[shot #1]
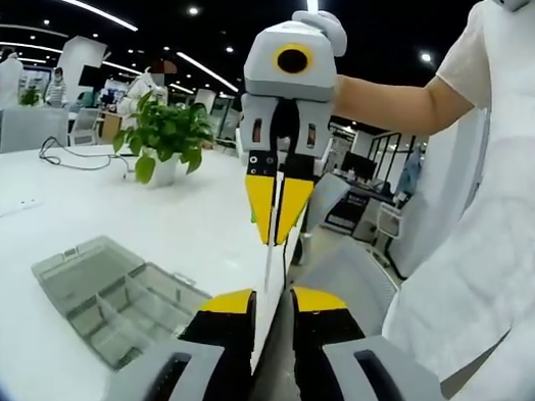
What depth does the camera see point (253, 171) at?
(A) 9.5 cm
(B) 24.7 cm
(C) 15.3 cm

(C) 15.3 cm

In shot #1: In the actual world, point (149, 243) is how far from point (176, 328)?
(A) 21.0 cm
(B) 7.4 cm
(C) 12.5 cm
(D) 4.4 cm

(A) 21.0 cm

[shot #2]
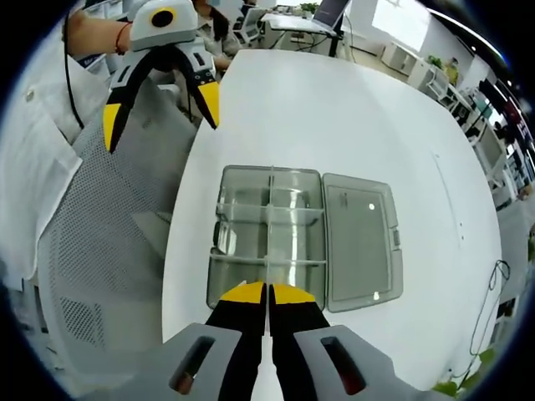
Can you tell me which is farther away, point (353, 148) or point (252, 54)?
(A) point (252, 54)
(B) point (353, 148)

(A) point (252, 54)

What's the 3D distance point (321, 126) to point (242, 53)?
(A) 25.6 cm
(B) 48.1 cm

(B) 48.1 cm

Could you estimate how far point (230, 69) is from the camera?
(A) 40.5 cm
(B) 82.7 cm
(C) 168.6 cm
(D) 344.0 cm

(A) 40.5 cm

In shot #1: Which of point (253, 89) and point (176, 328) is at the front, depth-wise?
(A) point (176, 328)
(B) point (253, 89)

(B) point (253, 89)

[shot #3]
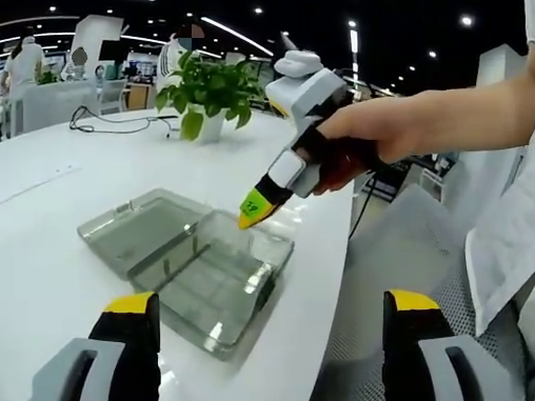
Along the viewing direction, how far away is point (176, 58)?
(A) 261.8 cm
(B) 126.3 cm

(B) 126.3 cm

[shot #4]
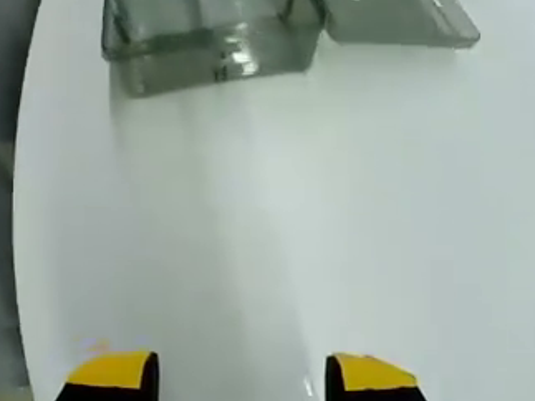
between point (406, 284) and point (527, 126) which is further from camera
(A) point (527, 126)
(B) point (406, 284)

(A) point (527, 126)

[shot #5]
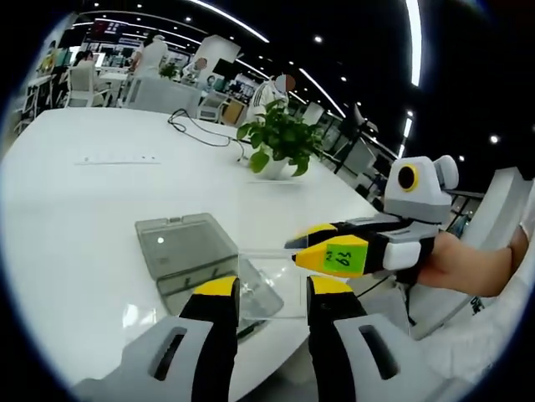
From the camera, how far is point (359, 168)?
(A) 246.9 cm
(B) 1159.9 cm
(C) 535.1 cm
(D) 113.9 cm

(C) 535.1 cm

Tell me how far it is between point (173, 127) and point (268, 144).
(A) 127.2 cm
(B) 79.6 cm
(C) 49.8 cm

(C) 49.8 cm

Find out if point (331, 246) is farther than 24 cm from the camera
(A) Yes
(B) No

(B) No

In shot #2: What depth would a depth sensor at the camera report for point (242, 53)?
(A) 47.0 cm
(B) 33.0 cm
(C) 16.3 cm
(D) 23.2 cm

(A) 47.0 cm

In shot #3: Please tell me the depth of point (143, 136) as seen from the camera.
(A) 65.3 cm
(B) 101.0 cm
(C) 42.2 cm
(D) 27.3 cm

(A) 65.3 cm

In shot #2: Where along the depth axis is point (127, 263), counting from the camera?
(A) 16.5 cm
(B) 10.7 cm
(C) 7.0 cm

(A) 16.5 cm

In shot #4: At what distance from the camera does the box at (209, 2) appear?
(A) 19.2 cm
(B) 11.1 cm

(A) 19.2 cm

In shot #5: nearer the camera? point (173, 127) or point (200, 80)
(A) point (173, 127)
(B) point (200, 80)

(A) point (173, 127)

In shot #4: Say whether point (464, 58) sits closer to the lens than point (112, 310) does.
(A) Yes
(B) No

(B) No

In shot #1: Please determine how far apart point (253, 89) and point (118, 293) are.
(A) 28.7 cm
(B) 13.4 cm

(A) 28.7 cm

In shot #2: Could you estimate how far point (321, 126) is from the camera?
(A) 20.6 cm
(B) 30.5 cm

(B) 30.5 cm

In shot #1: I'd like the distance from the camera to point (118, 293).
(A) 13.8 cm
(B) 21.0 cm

(B) 21.0 cm

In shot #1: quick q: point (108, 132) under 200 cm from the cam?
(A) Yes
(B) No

(B) No

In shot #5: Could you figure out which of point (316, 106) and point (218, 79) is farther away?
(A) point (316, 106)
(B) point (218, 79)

(A) point (316, 106)

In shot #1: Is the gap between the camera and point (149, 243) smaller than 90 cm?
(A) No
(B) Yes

(B) Yes

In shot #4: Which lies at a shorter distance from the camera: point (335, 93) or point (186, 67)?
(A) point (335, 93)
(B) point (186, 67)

(B) point (186, 67)

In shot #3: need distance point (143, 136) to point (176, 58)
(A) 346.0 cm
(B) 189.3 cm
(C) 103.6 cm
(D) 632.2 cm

(C) 103.6 cm

